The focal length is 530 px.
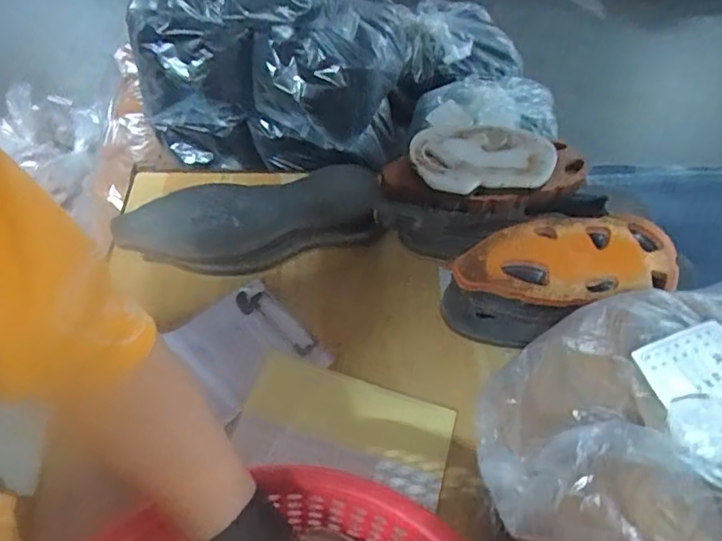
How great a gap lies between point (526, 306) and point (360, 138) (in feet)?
1.330

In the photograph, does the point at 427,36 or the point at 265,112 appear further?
the point at 427,36

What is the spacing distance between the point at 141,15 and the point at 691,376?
27.91 inches

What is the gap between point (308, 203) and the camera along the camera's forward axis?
649 millimetres

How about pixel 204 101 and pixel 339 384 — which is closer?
pixel 339 384

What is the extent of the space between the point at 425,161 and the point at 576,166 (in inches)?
7.29

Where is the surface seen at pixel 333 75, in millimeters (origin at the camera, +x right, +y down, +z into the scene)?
(-35, -247, 671)

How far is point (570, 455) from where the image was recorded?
0.312m

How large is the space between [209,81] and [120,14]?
203.7 centimetres

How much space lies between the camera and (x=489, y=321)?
0.583 meters

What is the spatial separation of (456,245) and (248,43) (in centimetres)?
36.4

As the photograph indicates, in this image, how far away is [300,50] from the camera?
2.191ft

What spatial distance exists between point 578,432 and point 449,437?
0.218 metres

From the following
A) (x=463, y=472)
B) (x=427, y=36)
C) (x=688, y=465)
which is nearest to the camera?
(x=688, y=465)

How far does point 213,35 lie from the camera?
66.9 cm

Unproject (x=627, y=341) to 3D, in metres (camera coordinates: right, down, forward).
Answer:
(0.162, 0.043, 0.323)

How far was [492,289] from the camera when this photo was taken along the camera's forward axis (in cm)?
53.3

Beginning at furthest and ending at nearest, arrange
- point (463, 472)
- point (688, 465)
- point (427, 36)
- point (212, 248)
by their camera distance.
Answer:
point (427, 36) → point (212, 248) → point (463, 472) → point (688, 465)

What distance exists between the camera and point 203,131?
30.10 inches

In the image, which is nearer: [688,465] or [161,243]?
[688,465]

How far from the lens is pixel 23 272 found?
25.2cm

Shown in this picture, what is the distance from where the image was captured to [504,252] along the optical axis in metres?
0.556

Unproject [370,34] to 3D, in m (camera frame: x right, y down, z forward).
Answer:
(0.013, -0.325, 0.728)
